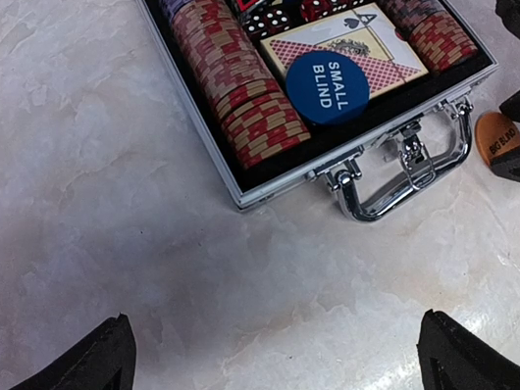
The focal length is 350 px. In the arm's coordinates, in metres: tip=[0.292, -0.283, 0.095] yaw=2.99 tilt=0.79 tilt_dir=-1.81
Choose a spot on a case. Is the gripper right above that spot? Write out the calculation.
Case: pixel (327, 157)
Going straight down, the gripper lands at: (261, 312)
Error right in the picture: about 0.032 m
Error up in the picture: about 0.078 m
Picture right, in the arm's axes = (cos(yaw), sin(yaw)) = (cos(2.99), sin(2.99)) = (-0.989, 0.151)
Picture up, in the arm's axes = (-sin(yaw), cos(yaw)) = (-0.151, -0.989)
Move = error right * picture right + error up * picture up = 0.032 * (-0.989, 0.151) + 0.078 * (-0.151, -0.989) = (-0.043, -0.072) m
New position = tip + move = (0.292, -0.283) + (-0.043, -0.072) = (0.249, -0.355) m
Distance to move = sqrt((-0.043)^2 + (-0.072)^2) = 0.084 m
Lined up (within 0.02 m)? 0.084 >= 0.02, so no
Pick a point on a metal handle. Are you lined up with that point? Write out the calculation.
Metal handle: pixel (423, 170)
Going straight down, the gripper lands at: (261, 312)
Error right in the picture: about 0.096 m
Error up in the picture: about 0.076 m
Picture right, in the arm's axes = (cos(yaw), sin(yaw)) = (cos(2.99), sin(2.99)) = (-0.989, 0.151)
Picture up, in the arm's axes = (-sin(yaw), cos(yaw)) = (-0.151, -0.989)
Move = error right * picture right + error up * picture up = 0.096 * (-0.989, 0.151) + 0.076 * (-0.151, -0.989) = (-0.106, -0.061) m
New position = tip + move = (0.292, -0.283) + (-0.106, -0.061) = (0.186, -0.344) m
Distance to move = sqrt((-0.106)^2 + (-0.061)^2) = 0.122 m
Lined up (within 0.02 m)? 0.122 >= 0.02, so no
